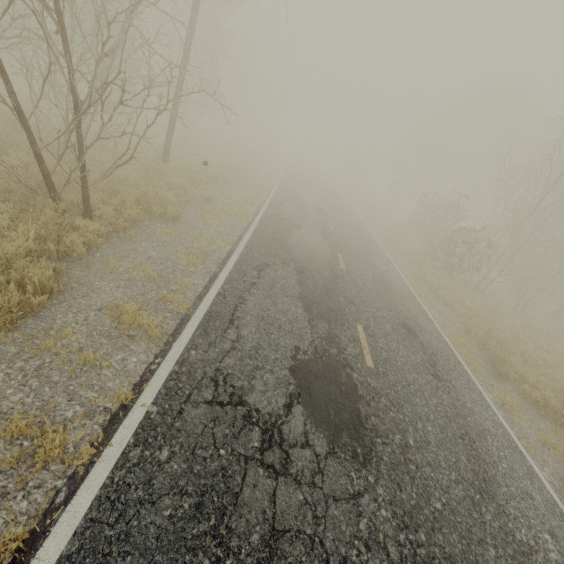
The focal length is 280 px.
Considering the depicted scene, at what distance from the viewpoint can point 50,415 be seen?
10.3 feet

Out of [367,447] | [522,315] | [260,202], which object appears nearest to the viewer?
[367,447]

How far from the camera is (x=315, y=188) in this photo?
25.5 m

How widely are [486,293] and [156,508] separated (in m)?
20.9

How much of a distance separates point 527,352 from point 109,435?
45.9 feet

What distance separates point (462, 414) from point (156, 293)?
6755 millimetres

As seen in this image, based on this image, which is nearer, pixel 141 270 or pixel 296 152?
pixel 141 270

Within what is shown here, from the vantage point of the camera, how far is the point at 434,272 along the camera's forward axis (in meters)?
15.6

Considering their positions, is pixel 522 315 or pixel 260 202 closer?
pixel 260 202

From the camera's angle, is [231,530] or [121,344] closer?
[231,530]

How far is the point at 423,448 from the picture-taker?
461 cm

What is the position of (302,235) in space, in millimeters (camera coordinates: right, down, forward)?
(863, -1929, 11758)

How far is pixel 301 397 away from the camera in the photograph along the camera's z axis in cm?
448

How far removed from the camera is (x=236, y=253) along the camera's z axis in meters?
8.05

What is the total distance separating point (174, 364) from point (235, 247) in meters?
4.86

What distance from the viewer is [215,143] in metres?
23.4

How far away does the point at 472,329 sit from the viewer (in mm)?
10617

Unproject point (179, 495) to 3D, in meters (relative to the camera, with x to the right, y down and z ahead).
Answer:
(-1.03, 2.14, 2.83)

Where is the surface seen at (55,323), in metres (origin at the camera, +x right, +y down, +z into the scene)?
(-3.28, 0.60, 4.07)

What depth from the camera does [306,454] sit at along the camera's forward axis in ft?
12.1

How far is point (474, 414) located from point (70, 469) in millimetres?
7218

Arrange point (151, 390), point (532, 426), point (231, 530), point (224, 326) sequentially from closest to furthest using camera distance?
point (231, 530) → point (151, 390) → point (224, 326) → point (532, 426)
